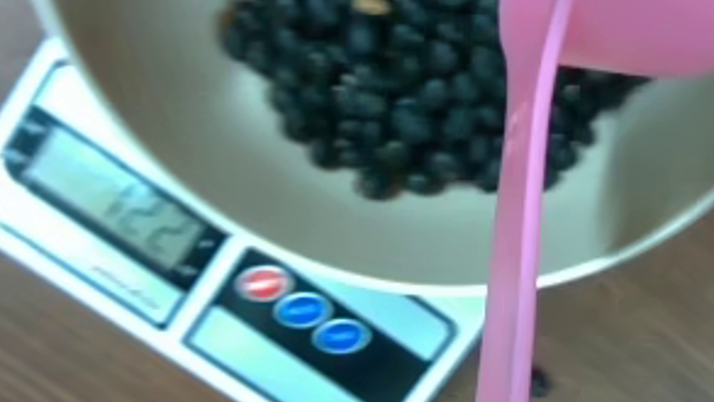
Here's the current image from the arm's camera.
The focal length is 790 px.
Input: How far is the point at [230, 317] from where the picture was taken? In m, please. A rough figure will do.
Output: It's about 0.25 m away.
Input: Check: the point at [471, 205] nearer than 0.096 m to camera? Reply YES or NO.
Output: NO
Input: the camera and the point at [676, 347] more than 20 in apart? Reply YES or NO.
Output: NO
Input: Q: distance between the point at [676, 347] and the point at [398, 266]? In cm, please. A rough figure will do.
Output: Just about 14 cm.
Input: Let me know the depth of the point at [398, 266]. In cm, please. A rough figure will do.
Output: Roughly 17 cm from the viewpoint.
